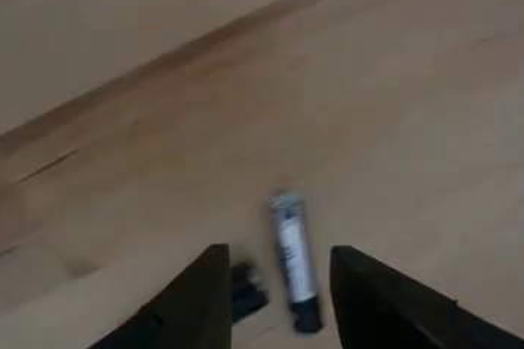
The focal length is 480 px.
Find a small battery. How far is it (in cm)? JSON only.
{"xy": [287, 205], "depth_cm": 14.0}
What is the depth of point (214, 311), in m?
0.08
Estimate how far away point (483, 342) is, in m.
0.06
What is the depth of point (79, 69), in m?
0.12
